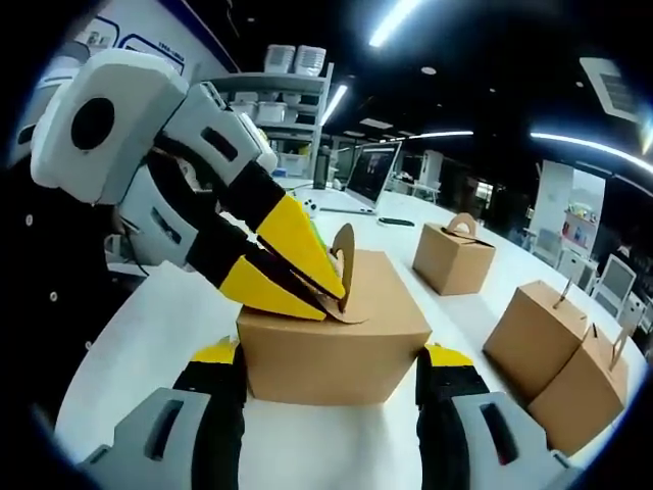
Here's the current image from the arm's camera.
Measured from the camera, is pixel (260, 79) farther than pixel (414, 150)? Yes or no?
No.
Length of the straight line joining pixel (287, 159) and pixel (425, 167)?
4.62 m.
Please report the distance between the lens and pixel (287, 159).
2.11 m.
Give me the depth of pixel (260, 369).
0.10 m.
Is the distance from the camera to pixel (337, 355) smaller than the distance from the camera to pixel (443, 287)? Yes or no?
Yes.
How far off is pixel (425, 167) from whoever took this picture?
5.30 m.
